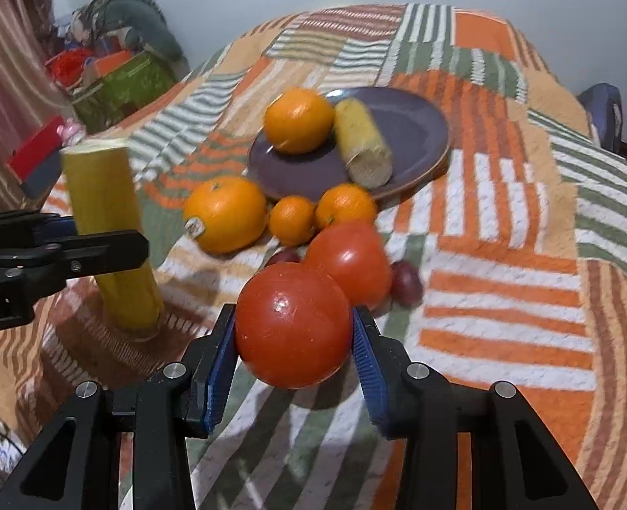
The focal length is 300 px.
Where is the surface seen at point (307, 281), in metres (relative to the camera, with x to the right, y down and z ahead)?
(-0.002, 0.009, 0.104)

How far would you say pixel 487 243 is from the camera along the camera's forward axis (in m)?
0.170

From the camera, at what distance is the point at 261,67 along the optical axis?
0.401 m

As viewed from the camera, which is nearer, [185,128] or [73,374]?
[73,374]

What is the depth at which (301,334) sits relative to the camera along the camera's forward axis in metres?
0.095

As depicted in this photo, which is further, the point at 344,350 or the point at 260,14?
the point at 260,14

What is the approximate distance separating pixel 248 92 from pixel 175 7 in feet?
4.518

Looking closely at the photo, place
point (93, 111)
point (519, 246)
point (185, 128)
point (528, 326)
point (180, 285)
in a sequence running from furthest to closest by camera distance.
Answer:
1. point (93, 111)
2. point (185, 128)
3. point (180, 285)
4. point (519, 246)
5. point (528, 326)

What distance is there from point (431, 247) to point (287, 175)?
5.77 inches

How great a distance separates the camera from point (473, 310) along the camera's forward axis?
15.5 centimetres

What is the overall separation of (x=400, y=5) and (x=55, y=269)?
0.710 m

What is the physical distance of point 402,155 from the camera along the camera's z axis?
23.9 cm

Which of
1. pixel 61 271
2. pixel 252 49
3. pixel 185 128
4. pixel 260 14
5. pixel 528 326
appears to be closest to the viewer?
pixel 61 271

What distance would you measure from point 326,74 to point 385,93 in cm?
14.2

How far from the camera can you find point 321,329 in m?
0.097

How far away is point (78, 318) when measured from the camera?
0.183 meters

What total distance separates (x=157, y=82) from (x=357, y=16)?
4.344ft

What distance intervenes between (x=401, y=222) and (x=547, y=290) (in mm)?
113

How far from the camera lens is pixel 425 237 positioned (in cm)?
18.3

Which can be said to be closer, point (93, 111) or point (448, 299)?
point (448, 299)

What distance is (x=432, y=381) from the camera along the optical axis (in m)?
0.074

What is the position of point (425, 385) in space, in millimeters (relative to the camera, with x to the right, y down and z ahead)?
(31, 35, 72)

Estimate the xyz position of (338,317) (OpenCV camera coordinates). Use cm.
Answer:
(0.9, 2.1, 10.2)
